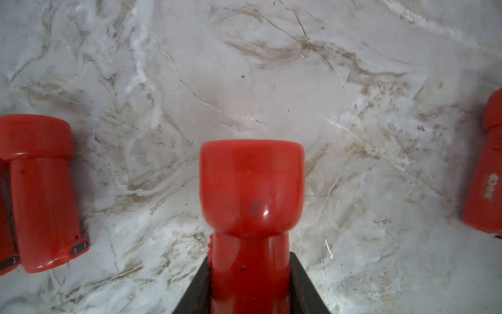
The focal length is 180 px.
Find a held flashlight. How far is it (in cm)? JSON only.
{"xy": [251, 185], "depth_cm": 6.2}
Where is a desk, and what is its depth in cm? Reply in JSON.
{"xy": [353, 81], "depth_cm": 18.1}
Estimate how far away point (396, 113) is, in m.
0.178
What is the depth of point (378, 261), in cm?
16.6
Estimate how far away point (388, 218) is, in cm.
16.9
